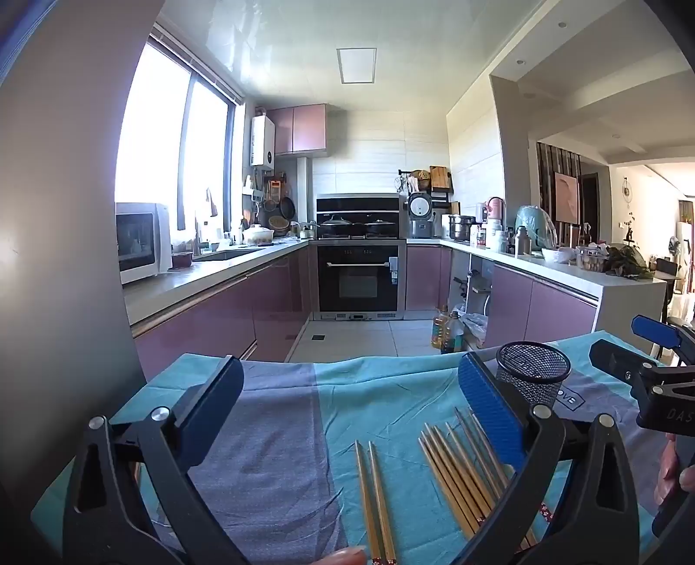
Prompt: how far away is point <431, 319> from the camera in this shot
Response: 2616 millimeters

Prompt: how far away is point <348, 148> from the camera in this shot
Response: 2792 millimeters

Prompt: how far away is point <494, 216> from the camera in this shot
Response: 1760 millimeters

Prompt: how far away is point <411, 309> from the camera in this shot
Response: 2605 millimeters

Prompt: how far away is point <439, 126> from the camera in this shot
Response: 2694 millimeters

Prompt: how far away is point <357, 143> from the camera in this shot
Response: 2779 millimeters

